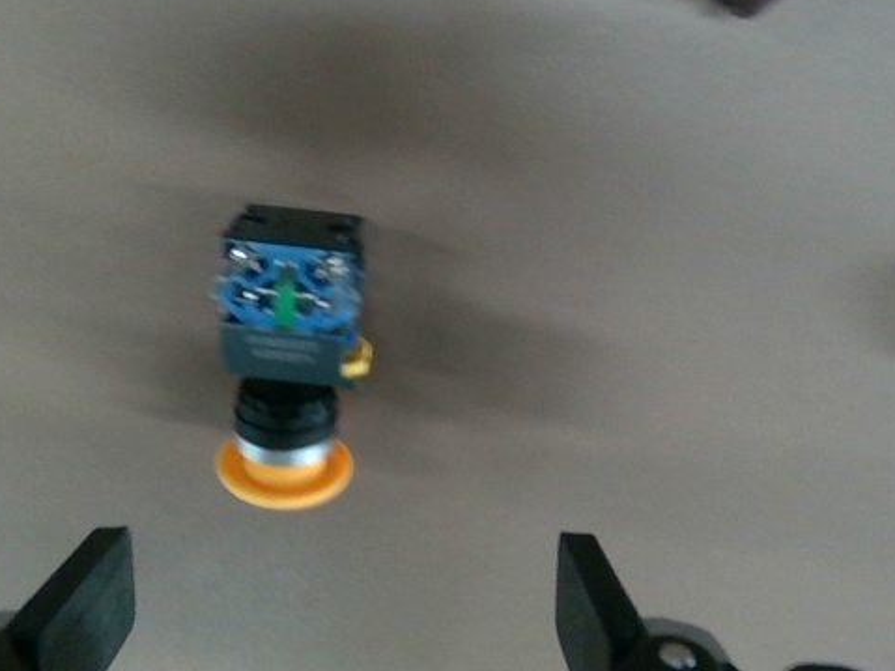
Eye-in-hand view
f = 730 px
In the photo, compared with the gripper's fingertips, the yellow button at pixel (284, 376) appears higher.
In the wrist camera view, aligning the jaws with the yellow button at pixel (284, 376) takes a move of 1.9 centimetres left and 3.3 centimetres up.
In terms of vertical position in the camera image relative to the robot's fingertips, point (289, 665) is further down.
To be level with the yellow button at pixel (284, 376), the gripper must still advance 2.9 centimetres.
